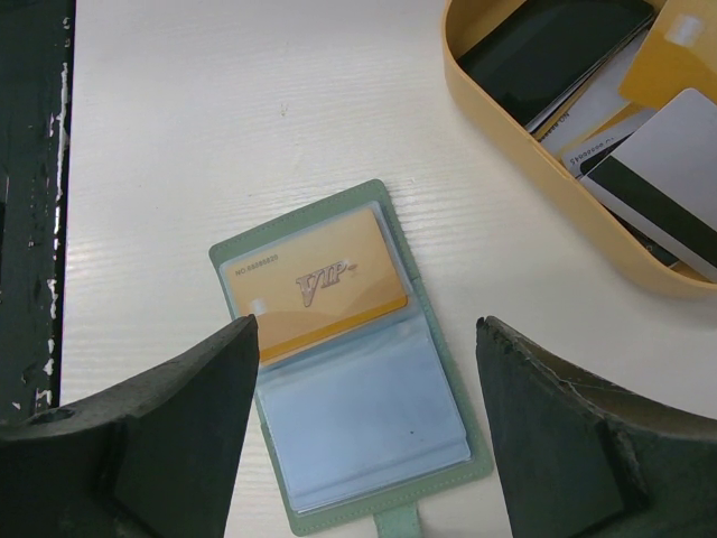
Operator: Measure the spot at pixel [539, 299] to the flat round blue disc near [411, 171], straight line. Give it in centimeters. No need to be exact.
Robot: can't see any flat round blue disc
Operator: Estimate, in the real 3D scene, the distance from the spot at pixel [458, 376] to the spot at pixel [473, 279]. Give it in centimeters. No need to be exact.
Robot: 5 cm
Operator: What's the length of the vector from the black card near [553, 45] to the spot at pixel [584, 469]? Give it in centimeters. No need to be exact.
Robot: 23 cm
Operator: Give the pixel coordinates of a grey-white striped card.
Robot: [716, 179]
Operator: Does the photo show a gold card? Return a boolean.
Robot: true
